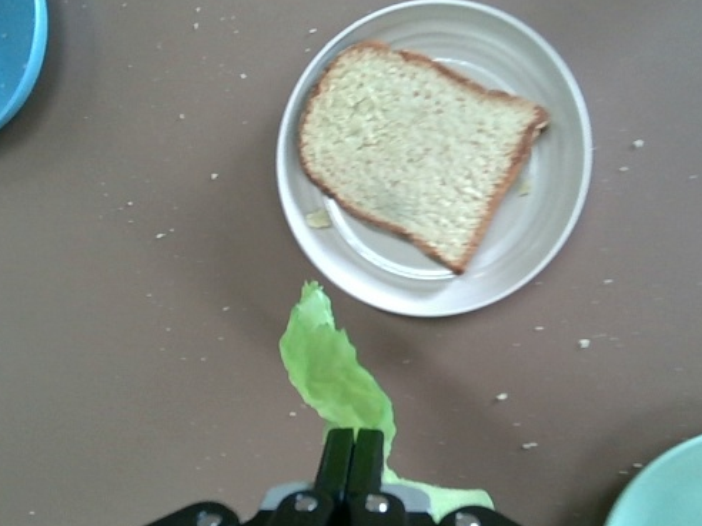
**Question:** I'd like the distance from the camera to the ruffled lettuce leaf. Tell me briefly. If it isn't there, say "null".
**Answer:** Close to 15.8 cm.

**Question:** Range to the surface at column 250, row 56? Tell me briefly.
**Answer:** Maybe 40.3 cm.

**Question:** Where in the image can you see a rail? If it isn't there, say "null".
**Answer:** null

